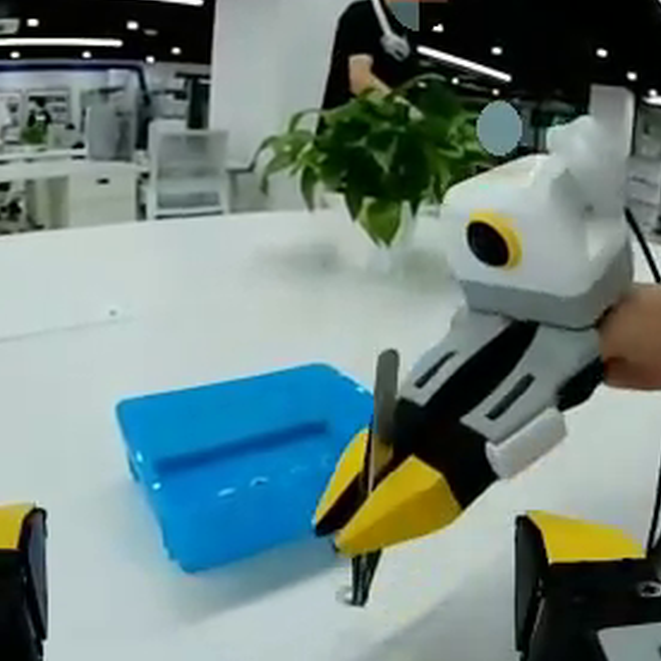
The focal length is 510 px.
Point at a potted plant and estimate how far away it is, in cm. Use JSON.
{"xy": [389, 152], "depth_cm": 71.0}
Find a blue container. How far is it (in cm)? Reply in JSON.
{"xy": [235, 461], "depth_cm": 34.1}
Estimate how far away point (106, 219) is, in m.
2.739
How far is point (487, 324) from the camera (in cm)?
22.4
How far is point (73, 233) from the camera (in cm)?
102.9
